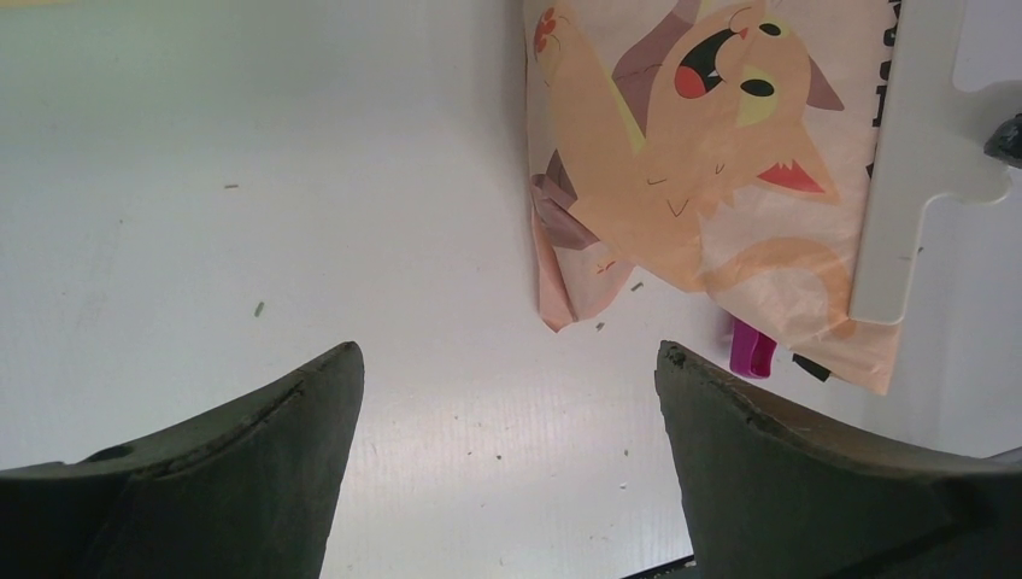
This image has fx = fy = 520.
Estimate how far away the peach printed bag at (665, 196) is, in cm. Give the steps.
True span: about 15.4 cm
Edges: (533, 196), (867, 196)
Span in the image = 867 - 533 = 334 px
Depth = focal length * true span / span in the image = 520 * 15.4 / 334 = 24.0 cm
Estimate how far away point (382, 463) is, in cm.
29.8
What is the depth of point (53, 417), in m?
0.241
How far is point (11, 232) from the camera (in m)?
0.228
